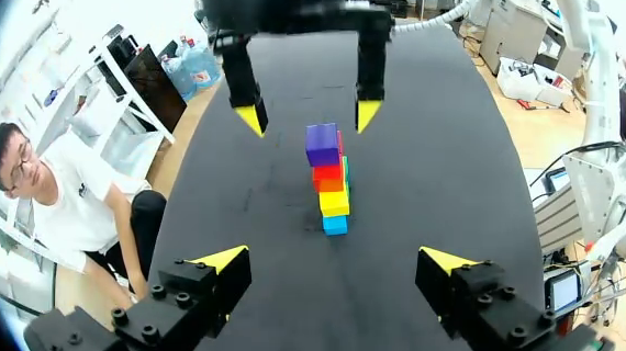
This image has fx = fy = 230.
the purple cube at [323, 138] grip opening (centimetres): 3
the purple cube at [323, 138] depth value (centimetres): 22
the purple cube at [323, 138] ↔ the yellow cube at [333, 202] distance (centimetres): 7
